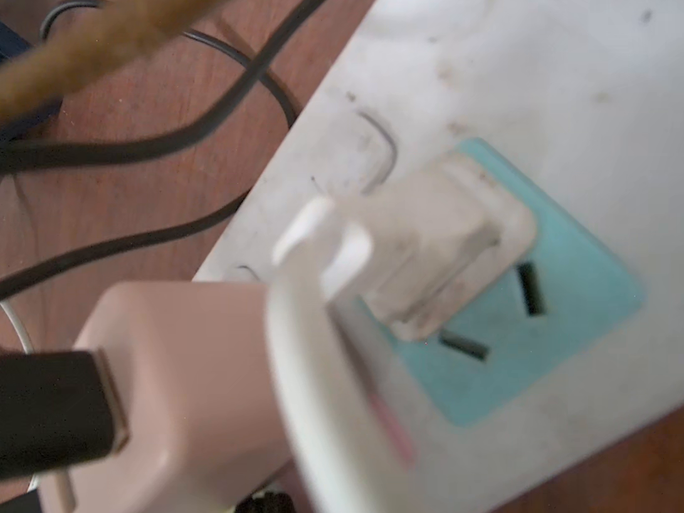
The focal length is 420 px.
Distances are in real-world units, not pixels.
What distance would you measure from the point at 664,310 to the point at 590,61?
0.115ft

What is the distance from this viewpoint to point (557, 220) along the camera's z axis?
0.07 metres

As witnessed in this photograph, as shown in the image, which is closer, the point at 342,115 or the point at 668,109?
the point at 668,109

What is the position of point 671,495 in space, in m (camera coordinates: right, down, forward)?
(0.059, 0.041, 0.087)

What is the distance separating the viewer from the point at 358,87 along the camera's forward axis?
0.298ft

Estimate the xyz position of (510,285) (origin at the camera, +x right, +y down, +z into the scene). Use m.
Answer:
(0.028, 0.005, 0.078)

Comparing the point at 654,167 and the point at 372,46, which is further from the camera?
the point at 372,46

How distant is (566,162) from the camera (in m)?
0.07

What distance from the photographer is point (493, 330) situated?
79mm

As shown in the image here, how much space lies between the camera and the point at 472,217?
7.3 centimetres

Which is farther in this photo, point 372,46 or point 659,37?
point 372,46

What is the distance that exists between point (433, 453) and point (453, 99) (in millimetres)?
61

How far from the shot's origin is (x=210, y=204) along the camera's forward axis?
5.88 inches

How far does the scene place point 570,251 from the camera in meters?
0.07

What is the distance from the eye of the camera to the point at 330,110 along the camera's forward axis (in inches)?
3.69

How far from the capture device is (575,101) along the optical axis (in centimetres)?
7.2

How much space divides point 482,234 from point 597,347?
0.02 m

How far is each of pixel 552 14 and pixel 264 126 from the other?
0.08 meters

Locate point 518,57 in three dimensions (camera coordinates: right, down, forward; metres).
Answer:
(0.027, -0.030, 0.076)

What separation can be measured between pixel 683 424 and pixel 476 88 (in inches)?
2.65

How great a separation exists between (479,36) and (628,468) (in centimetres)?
8.0
